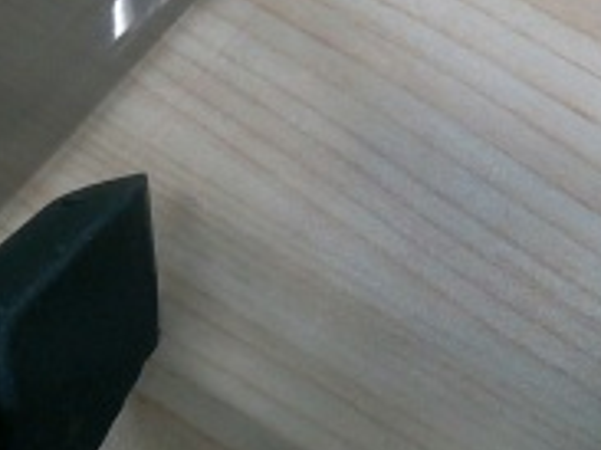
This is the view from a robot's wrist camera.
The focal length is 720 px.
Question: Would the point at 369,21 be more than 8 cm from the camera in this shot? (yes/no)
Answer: Yes.

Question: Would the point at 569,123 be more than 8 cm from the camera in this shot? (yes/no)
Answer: Yes.

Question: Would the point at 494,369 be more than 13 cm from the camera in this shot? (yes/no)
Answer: No.

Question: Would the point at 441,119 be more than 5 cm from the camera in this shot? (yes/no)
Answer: Yes.

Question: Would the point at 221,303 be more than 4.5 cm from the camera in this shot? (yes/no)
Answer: Yes.

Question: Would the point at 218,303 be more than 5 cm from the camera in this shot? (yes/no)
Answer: Yes.

